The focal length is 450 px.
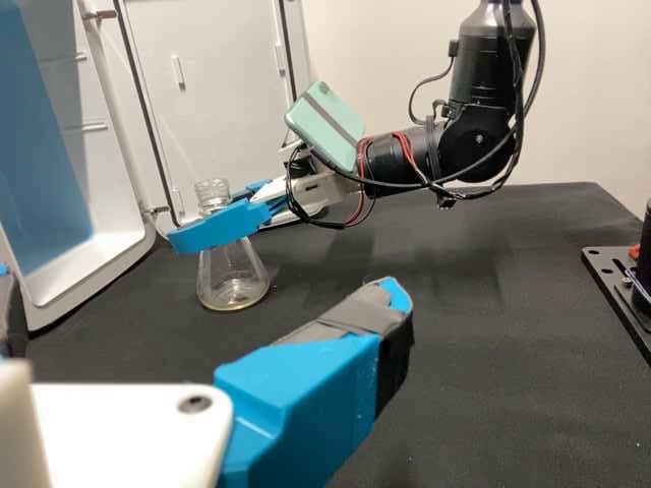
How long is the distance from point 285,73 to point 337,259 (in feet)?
0.95

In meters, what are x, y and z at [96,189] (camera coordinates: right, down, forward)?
(-0.329, -0.081, 0.667)

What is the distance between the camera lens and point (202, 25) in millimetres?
624

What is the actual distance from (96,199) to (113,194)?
0.03 meters

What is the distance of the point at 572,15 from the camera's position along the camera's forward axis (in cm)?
69.4

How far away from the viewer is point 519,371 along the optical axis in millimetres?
350

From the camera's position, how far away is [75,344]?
466 millimetres

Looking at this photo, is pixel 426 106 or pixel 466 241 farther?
pixel 426 106

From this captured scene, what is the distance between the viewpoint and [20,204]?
58.4cm

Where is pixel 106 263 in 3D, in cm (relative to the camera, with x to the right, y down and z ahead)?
(-27.9, 2.3, 59.1)

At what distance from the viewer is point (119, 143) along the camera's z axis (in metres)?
0.64

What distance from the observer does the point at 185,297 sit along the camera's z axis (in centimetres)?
53.4

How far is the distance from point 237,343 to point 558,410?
0.27 meters

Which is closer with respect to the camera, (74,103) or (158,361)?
(158,361)

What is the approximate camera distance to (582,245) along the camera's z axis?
0.54 meters

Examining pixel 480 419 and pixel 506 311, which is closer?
pixel 480 419

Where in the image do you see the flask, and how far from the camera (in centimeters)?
[232,268], 48.2 centimeters

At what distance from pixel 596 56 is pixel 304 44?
1.475ft
